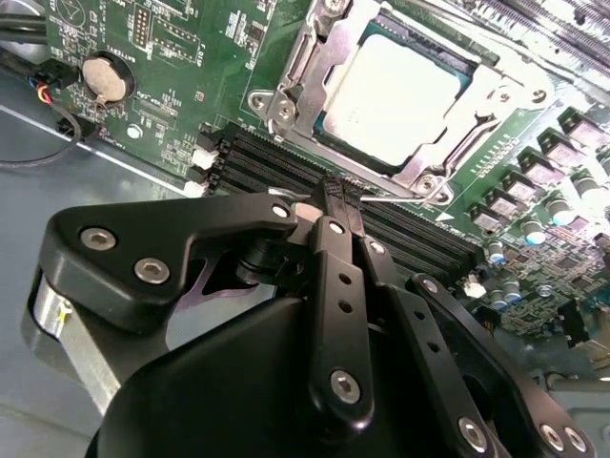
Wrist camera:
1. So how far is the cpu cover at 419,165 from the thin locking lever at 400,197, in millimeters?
23mm
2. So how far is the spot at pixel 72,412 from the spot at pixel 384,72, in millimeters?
159mm
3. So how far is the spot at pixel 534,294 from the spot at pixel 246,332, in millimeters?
193mm
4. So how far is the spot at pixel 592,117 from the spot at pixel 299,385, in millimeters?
148mm
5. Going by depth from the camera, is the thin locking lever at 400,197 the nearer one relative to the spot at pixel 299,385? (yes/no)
No
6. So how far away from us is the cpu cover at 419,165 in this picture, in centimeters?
16.0cm
